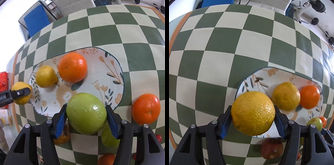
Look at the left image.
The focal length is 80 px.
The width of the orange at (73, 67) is 6 cm.
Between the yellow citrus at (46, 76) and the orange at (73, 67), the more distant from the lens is the yellow citrus.
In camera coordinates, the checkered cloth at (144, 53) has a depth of 14 cm.
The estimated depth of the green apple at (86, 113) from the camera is 9 cm.
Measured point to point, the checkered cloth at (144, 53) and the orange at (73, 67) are 17 cm apart.
